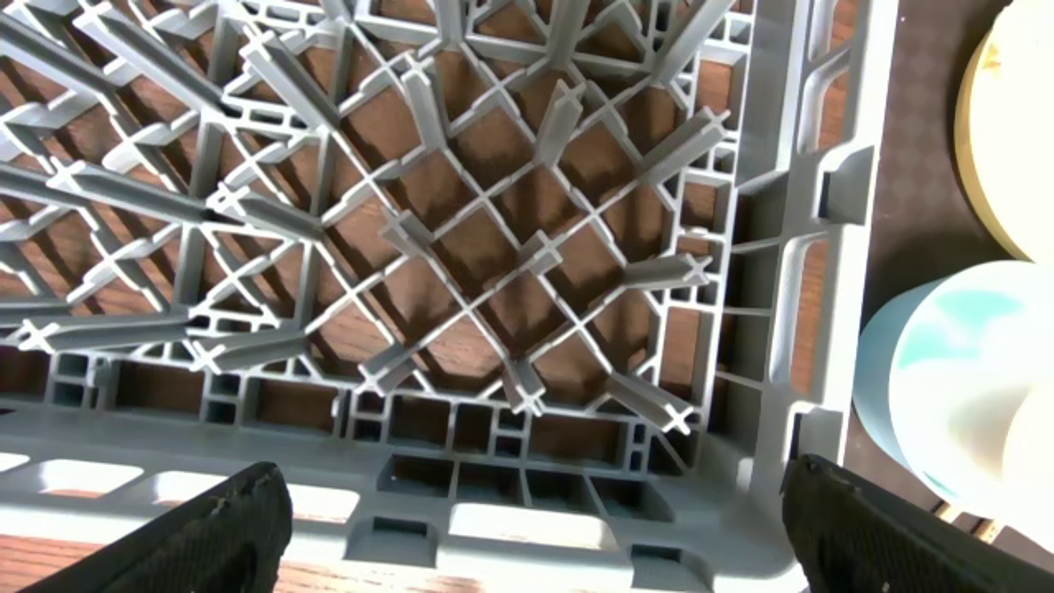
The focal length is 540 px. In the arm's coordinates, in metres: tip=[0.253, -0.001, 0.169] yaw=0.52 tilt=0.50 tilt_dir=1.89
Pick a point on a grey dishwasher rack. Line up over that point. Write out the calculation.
Grey dishwasher rack: at (494, 280)
Where the gripper would land: (492, 379)
Error right in the picture ≈ 0.000 m
Error up in the picture ≈ 0.048 m
Picture right, in the arm's axes = (cos(yaw), sin(yaw)) = (cos(0.52), sin(0.52)) = (0.868, 0.497)
Picture up, in the arm's axes = (-sin(yaw), cos(yaw)) = (-0.497, 0.868)
Move = error right × picture right + error up × picture up = 0.000 × (0.868, 0.497) + 0.048 × (-0.497, 0.868) = (-0.024, 0.042) m
Target = tip + move = (0.253, -0.001) + (-0.024, 0.042) = (0.229, 0.041) m
Length of the move = √((-0.024)² + 0.042²) = 0.048 m
Lined up before the move (within 0.02 m)? 0.048 ≥ 0.02, so no
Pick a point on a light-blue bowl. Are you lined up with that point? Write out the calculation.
Light-blue bowl: at (972, 397)
Where the gripper would land: (492, 379)
Error right in the picture ≈ 0.201 m
Error up in the picture ≈ -0.002 m
Picture right, in the arm's axes = (cos(yaw), sin(yaw)) = (cos(0.52), sin(0.52)) = (0.868, 0.497)
Picture up, in the arm's axes = (-sin(yaw), cos(yaw)) = (-0.497, 0.868)
Move = error right × picture right + error up × picture up = 0.201 × (0.868, 0.497) + (-0.002) × (-0.497, 0.868) = (0.175, 0.098) m
Target = tip + move = (0.253, -0.001) + (0.175, 0.098) = (0.428, 0.097) m
Length of the move = √(0.175² + 0.098²) = 0.201 m
Lined up (within 0.02 m)? 0.201 ≥ 0.02, so no
